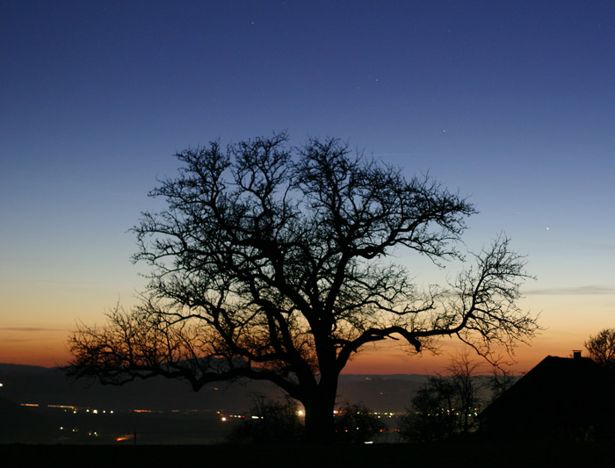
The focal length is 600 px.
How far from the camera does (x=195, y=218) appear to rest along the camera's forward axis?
1925 centimetres

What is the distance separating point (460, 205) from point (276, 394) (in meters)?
21.4

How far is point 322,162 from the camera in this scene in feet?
64.2

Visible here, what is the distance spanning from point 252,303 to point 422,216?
20.3ft

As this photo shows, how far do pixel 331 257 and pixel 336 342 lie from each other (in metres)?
2.74

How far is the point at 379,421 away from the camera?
46.3 metres

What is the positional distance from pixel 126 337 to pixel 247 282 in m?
4.11

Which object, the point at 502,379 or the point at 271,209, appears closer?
the point at 271,209

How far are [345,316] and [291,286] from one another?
2041mm

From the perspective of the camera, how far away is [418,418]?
144 ft

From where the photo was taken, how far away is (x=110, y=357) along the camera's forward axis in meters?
18.5

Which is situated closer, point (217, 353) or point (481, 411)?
point (217, 353)

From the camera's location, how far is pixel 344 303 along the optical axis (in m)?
19.2

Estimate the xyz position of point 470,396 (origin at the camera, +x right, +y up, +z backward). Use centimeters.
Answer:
(1112, -1109, -4091)

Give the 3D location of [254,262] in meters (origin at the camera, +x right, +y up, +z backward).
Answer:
(-1.68, -0.89, -18.97)

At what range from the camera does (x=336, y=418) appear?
4544 cm

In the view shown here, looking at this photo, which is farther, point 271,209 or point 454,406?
point 454,406

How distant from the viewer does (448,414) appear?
39.3 metres

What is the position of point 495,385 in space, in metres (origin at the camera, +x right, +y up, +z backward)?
(13.54, -10.86, -43.09)

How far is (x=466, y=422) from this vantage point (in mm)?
37344

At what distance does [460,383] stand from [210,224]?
29.9m
